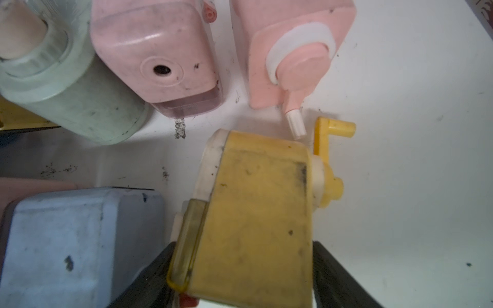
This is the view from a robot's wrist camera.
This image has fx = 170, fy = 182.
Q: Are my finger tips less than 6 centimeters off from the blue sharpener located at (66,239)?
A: No
